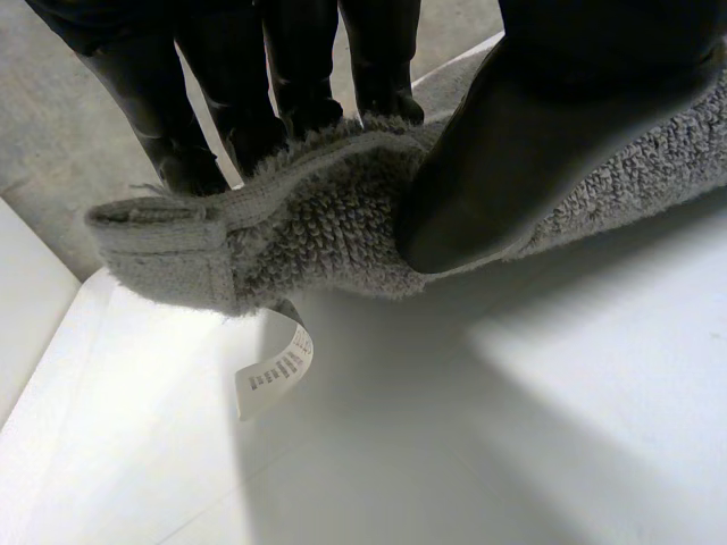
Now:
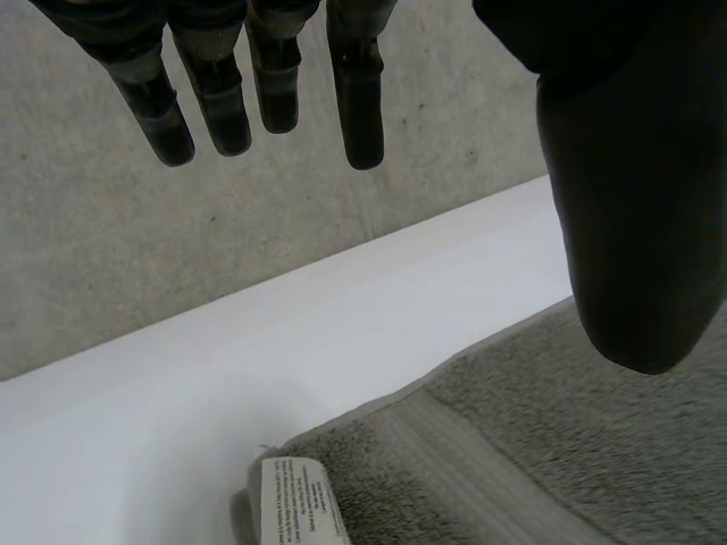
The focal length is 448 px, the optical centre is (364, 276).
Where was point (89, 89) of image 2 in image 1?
out of view
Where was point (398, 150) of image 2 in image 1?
out of view
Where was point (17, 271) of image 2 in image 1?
[121, 154]
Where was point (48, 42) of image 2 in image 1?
out of view
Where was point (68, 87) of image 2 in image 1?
out of view
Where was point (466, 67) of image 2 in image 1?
out of view
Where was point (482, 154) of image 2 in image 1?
out of view
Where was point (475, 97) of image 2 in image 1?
out of view
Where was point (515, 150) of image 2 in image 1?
out of view
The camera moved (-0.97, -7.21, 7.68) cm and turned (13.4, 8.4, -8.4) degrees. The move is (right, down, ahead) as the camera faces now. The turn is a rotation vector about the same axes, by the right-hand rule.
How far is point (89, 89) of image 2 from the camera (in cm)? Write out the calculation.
Match in image 1: out of view, so can't triangulate
Depth ≈ 47.4 cm
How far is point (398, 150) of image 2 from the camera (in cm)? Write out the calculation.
Match in image 1: out of view, so can't triangulate
Depth ≈ 66.1 cm
